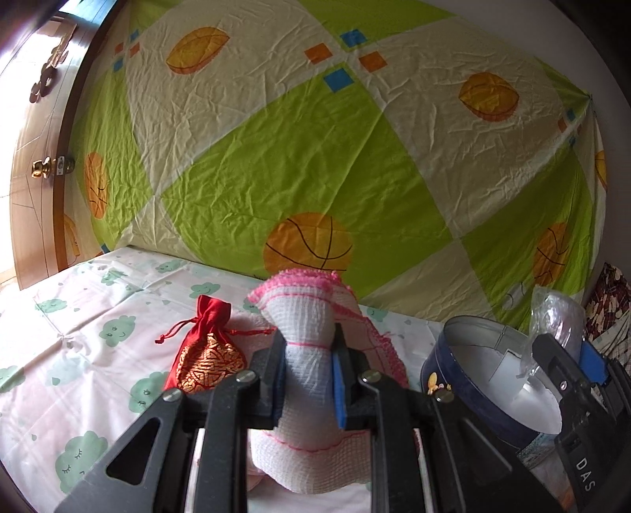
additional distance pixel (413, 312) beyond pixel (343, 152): 11cm.
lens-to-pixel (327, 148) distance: 33cm.
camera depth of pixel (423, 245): 38cm.
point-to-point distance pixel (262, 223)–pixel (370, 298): 24cm.
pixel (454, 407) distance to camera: 6cm.
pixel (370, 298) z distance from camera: 44cm.
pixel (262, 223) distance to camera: 39cm.
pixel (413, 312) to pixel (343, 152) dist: 32cm.
